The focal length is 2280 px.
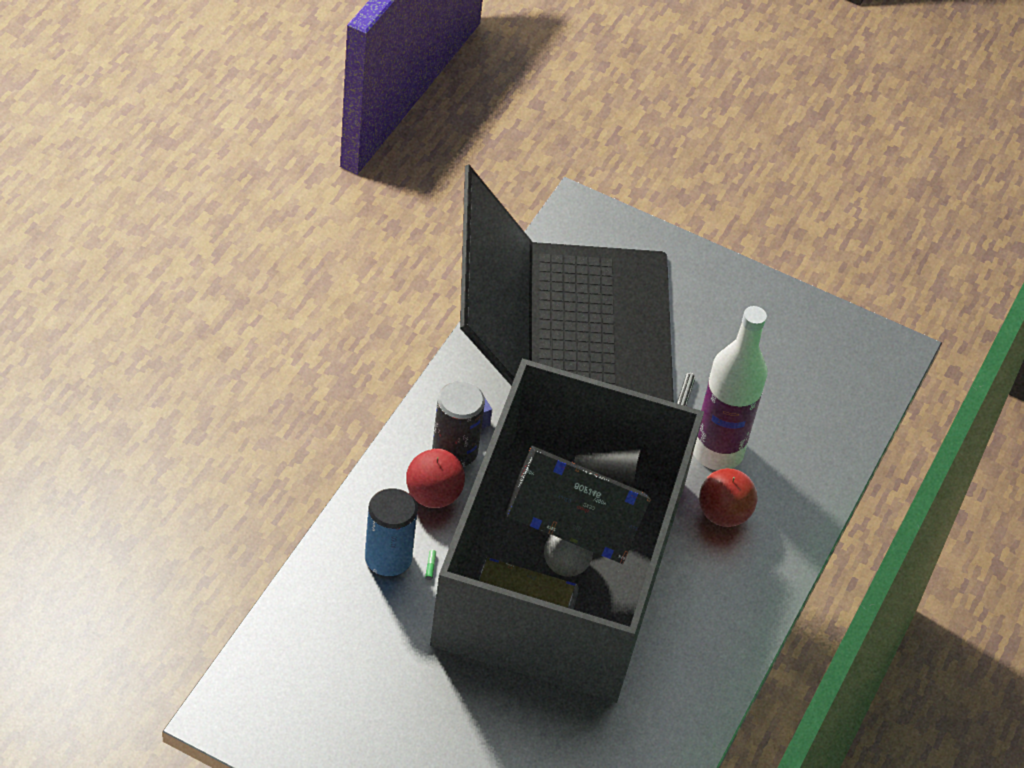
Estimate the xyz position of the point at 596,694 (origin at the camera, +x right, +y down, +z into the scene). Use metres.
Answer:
(0.111, 0.409, 3.002)

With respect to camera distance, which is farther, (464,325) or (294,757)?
(464,325)

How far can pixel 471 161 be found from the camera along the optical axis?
4526 millimetres

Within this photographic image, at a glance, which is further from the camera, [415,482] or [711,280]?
[711,280]

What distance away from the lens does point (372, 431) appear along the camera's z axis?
408.2 cm

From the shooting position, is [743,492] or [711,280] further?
[711,280]

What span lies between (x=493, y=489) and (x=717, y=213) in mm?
1475

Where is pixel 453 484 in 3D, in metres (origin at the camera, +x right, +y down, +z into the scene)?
(-0.080, 0.138, 3.126)

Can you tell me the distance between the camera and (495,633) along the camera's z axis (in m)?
2.963

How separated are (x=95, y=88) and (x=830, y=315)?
5.827 ft

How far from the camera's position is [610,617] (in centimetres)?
308.3

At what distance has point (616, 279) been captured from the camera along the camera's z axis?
345.5 centimetres

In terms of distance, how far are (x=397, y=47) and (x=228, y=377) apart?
738 mm

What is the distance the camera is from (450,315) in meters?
4.270

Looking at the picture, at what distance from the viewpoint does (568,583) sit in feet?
10.013

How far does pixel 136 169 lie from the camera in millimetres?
4426

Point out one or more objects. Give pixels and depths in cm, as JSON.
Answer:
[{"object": "laptop", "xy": [562, 301], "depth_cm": 341.7}, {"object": "can", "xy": [390, 531], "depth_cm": 300.6}]

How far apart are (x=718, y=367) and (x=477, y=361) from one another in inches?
15.74
